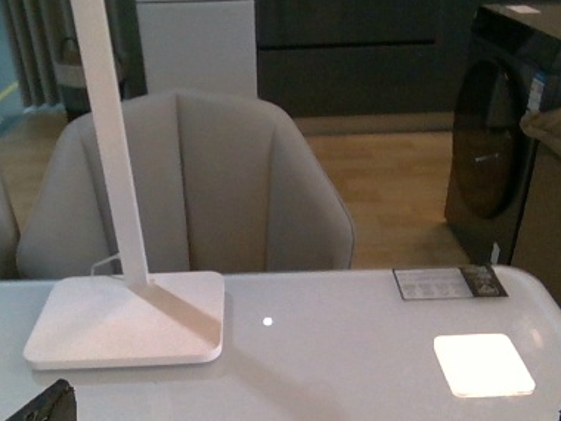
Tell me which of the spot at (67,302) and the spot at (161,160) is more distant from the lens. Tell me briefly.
Probably the spot at (161,160).
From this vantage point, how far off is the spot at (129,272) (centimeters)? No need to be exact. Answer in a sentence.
The depth is 72 cm.
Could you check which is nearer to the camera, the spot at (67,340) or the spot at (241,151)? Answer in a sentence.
Pretty sure it's the spot at (67,340).
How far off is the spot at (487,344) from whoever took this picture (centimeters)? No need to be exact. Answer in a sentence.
Its depth is about 67 cm.
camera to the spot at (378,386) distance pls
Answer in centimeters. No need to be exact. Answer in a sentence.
The spot at (378,386) sits about 61 cm away.
